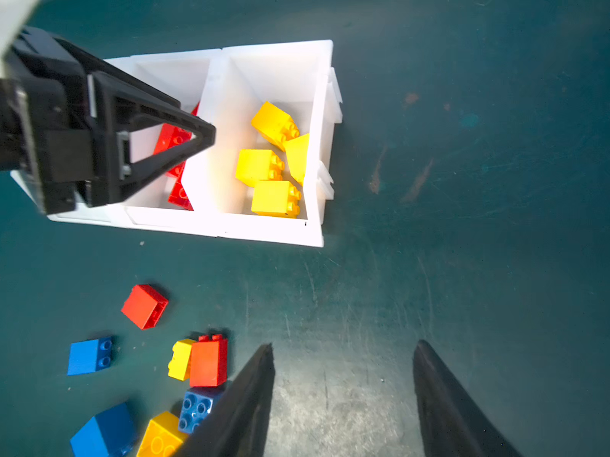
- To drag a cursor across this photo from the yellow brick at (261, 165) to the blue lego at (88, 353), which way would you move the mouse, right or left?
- Left
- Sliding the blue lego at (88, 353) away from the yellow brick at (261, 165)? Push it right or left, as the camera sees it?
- Left
